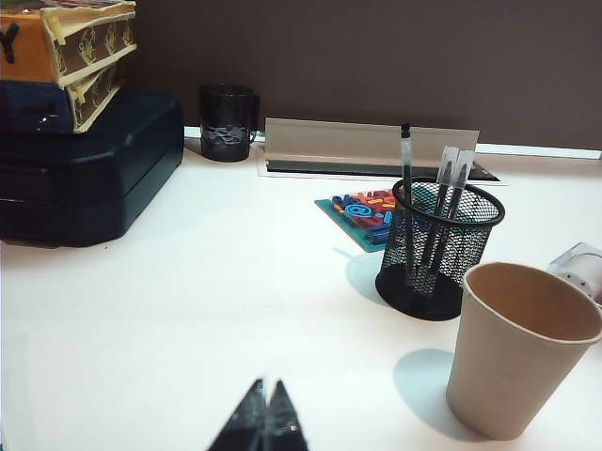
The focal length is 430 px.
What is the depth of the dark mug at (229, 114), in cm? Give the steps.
Actual size ≈ 11.6 cm
Edge pixels: (229, 85), (229, 162)
Apparent size = 162 − 85 = 77 px
Depth = focal length × actual size / apparent size = 430 × 11.6 / 77 = 64.8 cm
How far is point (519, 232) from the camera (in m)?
0.530
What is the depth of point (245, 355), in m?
0.310
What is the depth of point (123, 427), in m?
0.253
